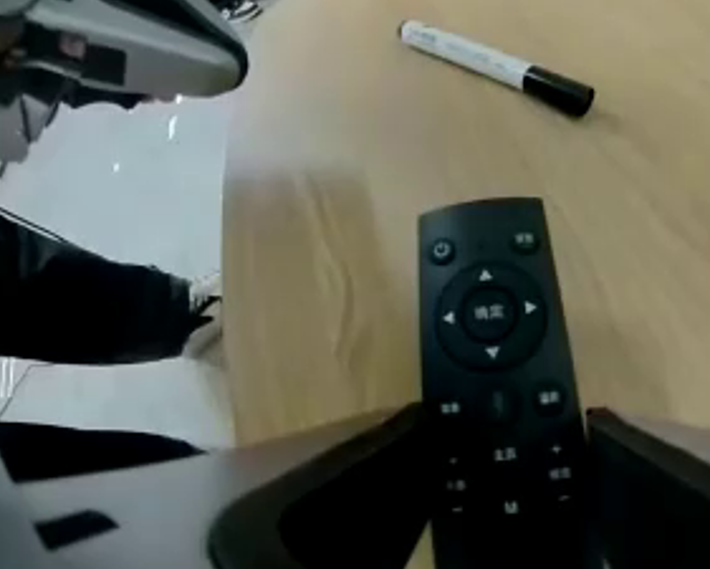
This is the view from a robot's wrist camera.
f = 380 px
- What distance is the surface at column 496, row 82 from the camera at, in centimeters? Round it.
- It's 19 cm away.
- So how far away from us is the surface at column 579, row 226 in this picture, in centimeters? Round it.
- That's 14 cm.
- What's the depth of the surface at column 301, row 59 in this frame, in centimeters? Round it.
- 27 cm.
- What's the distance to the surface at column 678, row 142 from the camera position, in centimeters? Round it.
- 13 cm or so.
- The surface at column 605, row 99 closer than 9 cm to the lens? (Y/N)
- N
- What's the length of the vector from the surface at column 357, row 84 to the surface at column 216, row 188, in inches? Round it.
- Straight line: 34 in.
